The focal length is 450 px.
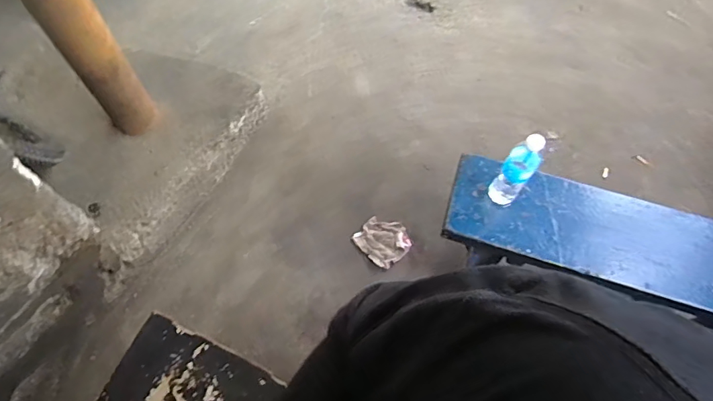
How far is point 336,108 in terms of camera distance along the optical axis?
1711 mm

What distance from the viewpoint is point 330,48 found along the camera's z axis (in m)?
1.871

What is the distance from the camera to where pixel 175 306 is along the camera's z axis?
139.9 cm

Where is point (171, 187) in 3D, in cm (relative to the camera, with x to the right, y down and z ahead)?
(-59.9, -4.3, 142.1)

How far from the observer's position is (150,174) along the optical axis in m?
1.437

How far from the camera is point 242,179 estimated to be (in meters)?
1.581

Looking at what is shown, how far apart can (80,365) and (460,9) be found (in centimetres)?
199.3

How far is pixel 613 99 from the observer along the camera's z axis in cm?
173.0

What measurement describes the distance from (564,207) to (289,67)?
1.211m

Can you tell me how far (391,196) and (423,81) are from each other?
511mm

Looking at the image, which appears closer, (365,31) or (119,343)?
(119,343)

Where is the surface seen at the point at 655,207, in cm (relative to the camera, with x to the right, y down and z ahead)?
(67.6, 1.8, 109.7)

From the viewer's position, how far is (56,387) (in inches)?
49.97

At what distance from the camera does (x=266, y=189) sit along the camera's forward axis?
5.102 feet

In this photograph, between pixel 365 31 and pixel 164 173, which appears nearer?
pixel 164 173

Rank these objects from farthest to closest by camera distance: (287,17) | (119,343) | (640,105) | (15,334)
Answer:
(287,17) > (640,105) > (119,343) > (15,334)

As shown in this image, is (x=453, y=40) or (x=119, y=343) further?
(x=453, y=40)

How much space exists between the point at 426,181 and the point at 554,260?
66.2 cm

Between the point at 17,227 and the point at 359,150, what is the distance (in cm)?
105.4

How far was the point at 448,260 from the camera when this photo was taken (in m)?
1.494

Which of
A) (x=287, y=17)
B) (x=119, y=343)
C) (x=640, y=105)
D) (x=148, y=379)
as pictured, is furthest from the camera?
(x=287, y=17)

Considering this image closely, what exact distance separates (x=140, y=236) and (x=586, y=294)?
1.364 m

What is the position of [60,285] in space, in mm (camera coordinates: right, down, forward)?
(-763, 219, 1101)
